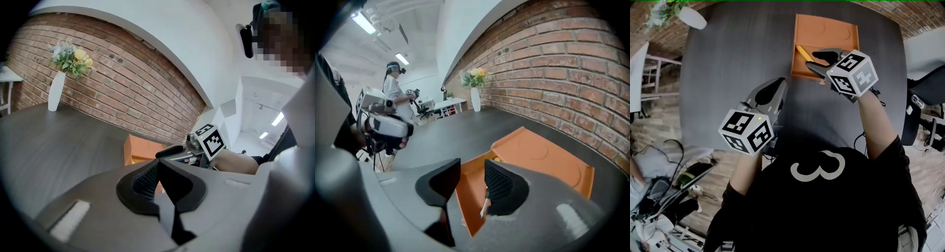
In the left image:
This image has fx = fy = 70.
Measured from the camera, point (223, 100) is twenty-nine inches away.
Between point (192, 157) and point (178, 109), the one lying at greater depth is point (178, 109).
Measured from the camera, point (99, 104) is seventeen inches away.
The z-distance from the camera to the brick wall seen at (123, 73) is seventeen inches.
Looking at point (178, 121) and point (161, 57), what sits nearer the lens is point (161, 57).
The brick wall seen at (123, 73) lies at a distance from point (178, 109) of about twenty-three inches.
